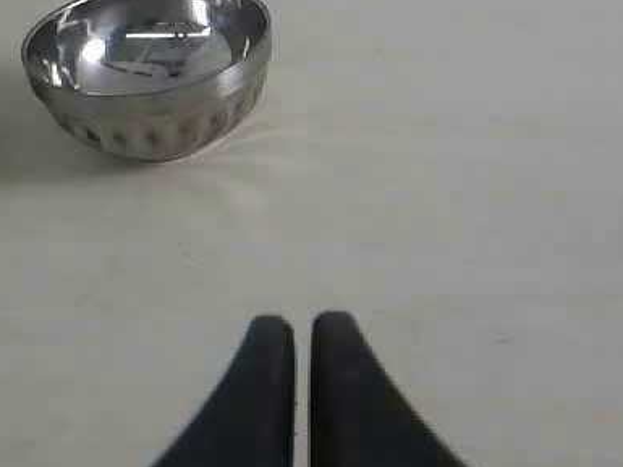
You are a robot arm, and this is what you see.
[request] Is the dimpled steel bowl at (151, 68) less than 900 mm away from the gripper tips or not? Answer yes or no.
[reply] Yes.
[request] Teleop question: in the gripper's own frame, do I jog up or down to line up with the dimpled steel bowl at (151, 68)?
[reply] Down.
